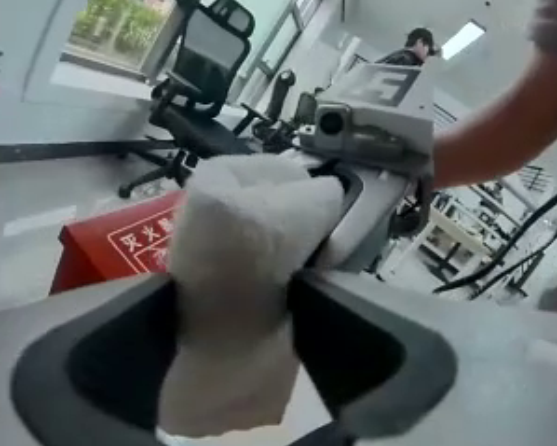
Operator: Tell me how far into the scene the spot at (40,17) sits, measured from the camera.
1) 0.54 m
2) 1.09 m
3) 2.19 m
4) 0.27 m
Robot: 1) 0.54 m
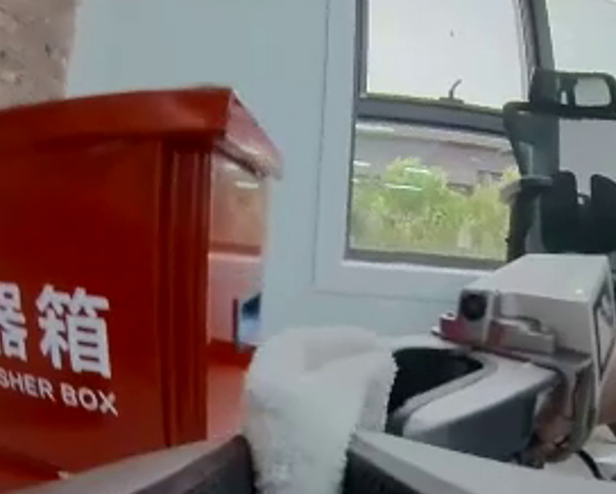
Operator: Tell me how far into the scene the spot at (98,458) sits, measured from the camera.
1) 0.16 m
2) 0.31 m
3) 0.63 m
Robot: 1) 0.16 m
